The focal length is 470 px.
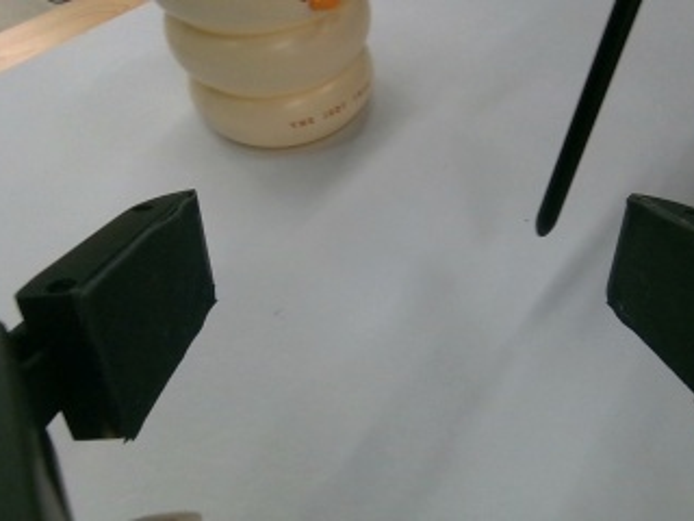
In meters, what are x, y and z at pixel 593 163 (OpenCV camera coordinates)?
(0.129, -0.051, 0.236)

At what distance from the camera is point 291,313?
0.204m

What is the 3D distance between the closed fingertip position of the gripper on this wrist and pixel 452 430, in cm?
9.4

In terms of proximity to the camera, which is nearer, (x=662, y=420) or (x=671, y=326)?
(x=671, y=326)

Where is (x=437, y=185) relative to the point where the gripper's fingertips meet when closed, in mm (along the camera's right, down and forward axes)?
(33, -33, 130)

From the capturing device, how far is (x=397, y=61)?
0.980ft

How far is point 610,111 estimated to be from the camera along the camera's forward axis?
257 mm

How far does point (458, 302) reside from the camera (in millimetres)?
198

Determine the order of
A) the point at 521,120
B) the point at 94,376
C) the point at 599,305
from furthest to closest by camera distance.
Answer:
the point at 521,120 > the point at 599,305 > the point at 94,376

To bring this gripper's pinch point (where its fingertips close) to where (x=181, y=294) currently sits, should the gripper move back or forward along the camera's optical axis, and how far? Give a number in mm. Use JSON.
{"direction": "back", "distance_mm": 24}

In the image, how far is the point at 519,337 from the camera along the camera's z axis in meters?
0.187

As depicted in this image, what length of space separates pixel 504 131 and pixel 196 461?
0.714 ft

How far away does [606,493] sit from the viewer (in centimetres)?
15.1

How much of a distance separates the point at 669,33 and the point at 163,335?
364mm

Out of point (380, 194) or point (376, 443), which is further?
point (380, 194)

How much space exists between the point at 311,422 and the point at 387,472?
33mm

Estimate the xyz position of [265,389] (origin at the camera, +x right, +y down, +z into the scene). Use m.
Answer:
(-0.031, 0.050, 0.185)

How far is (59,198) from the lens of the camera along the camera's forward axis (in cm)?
25.6

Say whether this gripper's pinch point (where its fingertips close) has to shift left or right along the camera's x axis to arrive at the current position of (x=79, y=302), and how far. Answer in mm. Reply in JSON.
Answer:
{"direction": "left", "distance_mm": 47}

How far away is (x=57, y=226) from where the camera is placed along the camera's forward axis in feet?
0.800

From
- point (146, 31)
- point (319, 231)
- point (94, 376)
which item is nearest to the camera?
point (94, 376)

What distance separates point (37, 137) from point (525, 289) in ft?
0.927

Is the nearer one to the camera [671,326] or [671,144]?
[671,326]

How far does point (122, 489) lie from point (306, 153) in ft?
0.571

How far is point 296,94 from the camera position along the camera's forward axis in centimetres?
23.1

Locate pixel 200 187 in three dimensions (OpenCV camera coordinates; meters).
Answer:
(-0.075, -0.038, 0.250)

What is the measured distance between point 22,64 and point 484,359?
35.2cm
